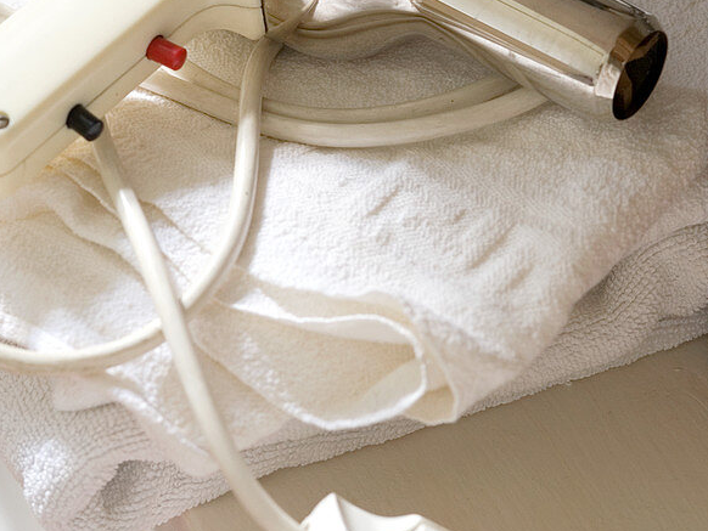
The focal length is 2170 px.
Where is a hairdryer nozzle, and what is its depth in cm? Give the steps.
Location: (638, 71)
Opposite edges: (621, 119), (658, 28)
Apparent size = sqrt((658 - 621)^2 + (119 - 28)^2) = 98 px
Physical size: about 2.7 cm
Distance from the camera = focal length * physical size / apparent size = 2170 * 2.7 / 98 = 59.8 cm
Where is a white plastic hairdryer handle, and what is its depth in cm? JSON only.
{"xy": [99, 24], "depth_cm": 60.7}
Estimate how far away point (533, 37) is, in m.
0.608
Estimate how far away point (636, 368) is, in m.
0.639
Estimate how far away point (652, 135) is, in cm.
61.1
